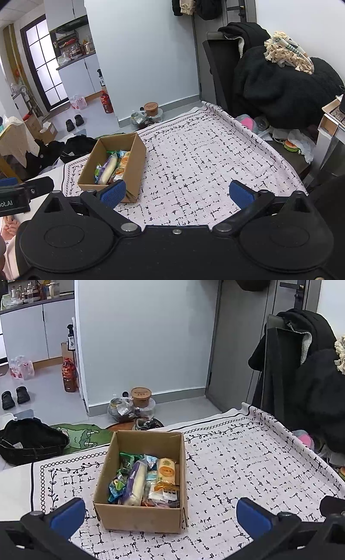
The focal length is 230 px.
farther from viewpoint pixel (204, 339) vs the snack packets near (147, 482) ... Pixel (204, 339)
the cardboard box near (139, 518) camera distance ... 1.2 feet
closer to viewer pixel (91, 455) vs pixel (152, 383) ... Pixel (91, 455)
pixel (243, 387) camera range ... 4.8 feet
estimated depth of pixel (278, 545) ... 0.2 feet
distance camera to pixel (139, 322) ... 4.5 feet
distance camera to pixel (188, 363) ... 5.5 feet
